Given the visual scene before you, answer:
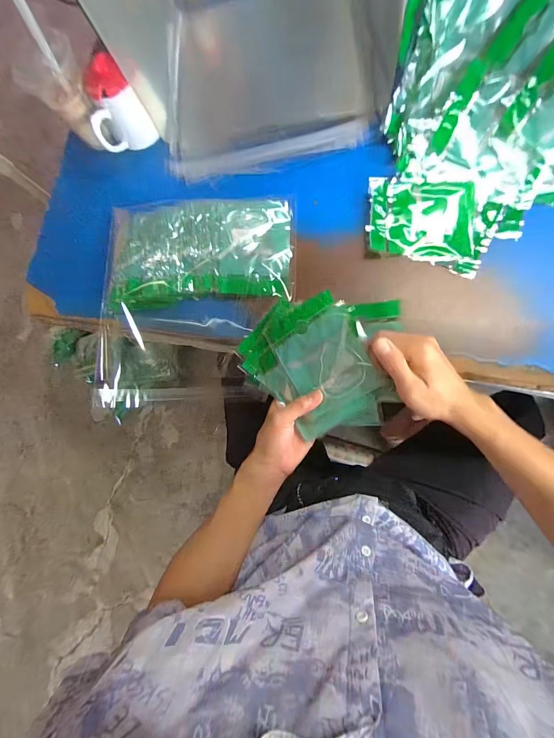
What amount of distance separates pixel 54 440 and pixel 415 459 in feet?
4.540

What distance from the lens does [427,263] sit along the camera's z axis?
1.364 feet

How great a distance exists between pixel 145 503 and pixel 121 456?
0.699ft

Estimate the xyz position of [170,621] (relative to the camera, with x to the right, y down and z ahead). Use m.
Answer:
(-0.085, 0.203, 0.246)

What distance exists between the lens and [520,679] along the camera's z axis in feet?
0.804

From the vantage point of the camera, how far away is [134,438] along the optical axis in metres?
1.229

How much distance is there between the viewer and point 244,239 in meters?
0.439

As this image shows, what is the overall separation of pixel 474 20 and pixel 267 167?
11.48 inches

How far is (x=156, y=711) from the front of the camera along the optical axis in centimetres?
19.6

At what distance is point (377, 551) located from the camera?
0.375 metres

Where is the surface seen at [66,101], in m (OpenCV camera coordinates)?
(-0.308, -0.393, 0.449)

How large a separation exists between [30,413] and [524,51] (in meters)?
1.716

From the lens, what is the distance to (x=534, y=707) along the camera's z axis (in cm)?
22.5

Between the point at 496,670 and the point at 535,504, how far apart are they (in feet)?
0.494

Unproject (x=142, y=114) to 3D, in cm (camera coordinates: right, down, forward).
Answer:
(-20.0, -38.0, 45.6)

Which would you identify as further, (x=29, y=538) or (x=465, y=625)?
(x=29, y=538)

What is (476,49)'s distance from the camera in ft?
1.224

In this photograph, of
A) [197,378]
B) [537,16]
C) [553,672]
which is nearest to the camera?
[553,672]

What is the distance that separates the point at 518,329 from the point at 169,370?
1.062 meters

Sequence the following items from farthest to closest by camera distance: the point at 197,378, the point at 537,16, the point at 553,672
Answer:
1. the point at 197,378
2. the point at 537,16
3. the point at 553,672

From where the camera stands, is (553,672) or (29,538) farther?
(29,538)

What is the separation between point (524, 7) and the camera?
348 mm

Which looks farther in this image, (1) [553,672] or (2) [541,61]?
(2) [541,61]
